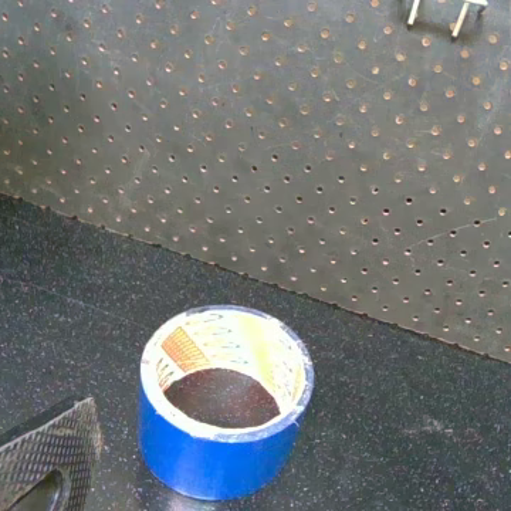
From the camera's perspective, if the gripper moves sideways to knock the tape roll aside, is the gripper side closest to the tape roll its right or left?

left

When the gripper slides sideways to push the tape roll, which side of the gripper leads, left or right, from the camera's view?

left

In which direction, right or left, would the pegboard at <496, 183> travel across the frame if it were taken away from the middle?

right

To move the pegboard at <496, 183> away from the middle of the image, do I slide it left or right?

right

